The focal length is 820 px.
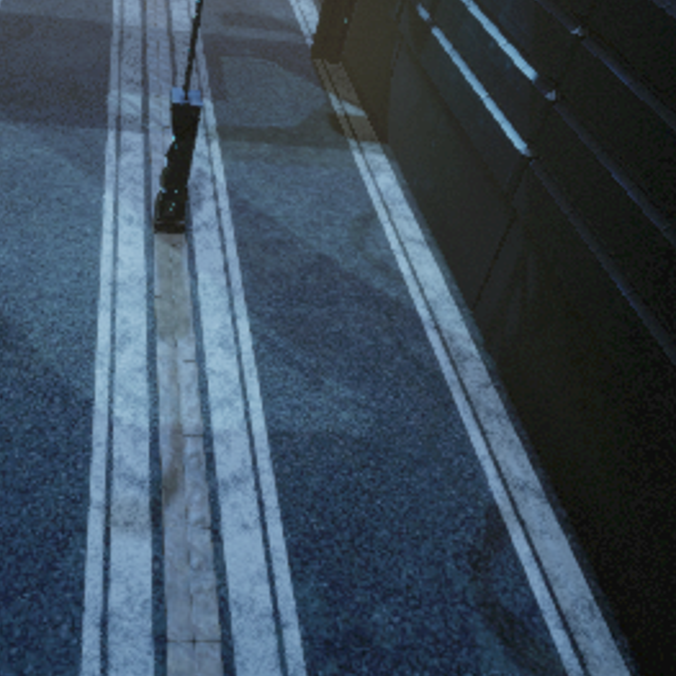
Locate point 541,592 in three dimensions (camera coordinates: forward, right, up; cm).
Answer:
(1072, 217, -269)

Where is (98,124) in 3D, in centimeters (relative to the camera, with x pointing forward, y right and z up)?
(1532, -471, 419)

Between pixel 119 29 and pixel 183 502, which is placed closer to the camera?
pixel 183 502

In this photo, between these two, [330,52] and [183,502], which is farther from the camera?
[330,52]

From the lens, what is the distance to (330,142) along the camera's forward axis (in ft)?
55.4

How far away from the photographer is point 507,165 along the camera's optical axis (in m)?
12.3

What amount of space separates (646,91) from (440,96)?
19.1 ft

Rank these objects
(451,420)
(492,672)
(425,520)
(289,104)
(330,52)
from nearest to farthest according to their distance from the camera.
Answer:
(492,672)
(425,520)
(451,420)
(289,104)
(330,52)

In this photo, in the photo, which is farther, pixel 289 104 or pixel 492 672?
pixel 289 104

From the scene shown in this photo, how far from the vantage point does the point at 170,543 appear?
31.9 feet

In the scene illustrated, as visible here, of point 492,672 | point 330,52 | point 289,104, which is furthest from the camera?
point 330,52

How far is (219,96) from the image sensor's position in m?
17.2

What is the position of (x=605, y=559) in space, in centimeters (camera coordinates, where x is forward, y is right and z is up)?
(1091, 294, -234)

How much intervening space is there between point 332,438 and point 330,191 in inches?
227

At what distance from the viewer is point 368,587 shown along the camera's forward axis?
10.1 meters

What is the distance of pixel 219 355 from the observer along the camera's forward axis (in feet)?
39.0

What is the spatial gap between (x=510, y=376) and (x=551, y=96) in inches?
160

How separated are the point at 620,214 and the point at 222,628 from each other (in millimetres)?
6257

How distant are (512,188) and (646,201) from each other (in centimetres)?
289

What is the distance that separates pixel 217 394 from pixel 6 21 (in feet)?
38.8

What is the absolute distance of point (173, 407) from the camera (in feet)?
36.1

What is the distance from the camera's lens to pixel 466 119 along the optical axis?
1345cm

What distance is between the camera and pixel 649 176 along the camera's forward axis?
9444 millimetres
